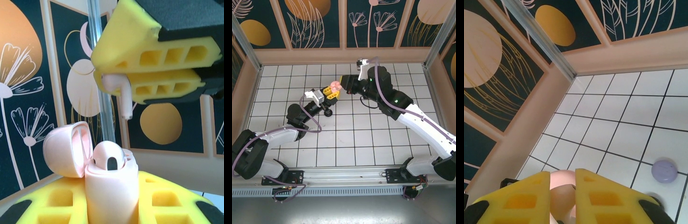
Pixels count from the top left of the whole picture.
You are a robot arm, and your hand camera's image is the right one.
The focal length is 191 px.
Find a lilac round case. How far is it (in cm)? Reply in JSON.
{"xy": [664, 170], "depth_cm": 39.5}
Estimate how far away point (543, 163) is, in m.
0.66
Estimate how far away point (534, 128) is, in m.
0.81
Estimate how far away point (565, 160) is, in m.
0.60
